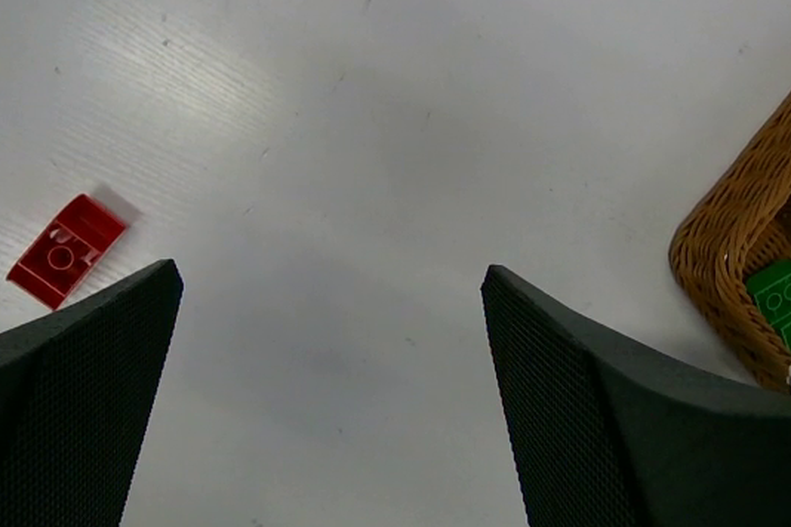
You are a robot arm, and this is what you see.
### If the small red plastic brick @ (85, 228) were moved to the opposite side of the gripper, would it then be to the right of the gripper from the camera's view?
yes

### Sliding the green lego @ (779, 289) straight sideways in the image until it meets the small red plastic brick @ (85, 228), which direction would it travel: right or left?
left

